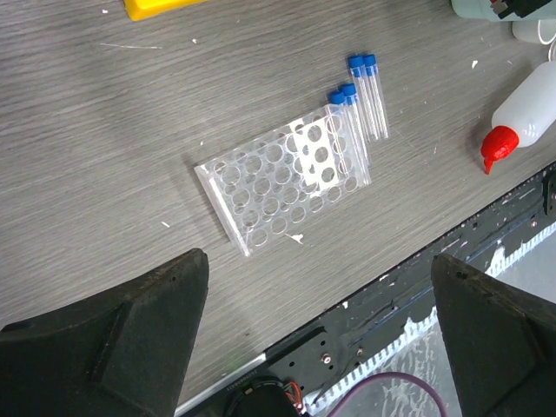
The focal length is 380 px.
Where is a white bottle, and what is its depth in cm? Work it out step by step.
Pixel: (546, 93)
Edge pixels: (507, 99), (543, 133)
Span in the image = √((543 − 507)² + (133 − 99)²) = 50 px
Real span ≈ 5.7 cm
Distance = focal length × real span / span in the image = 380 × 5.7 / 50 = 43.3 cm
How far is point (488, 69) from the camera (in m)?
0.437
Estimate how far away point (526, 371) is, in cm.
7.9
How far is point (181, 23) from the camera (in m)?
0.259
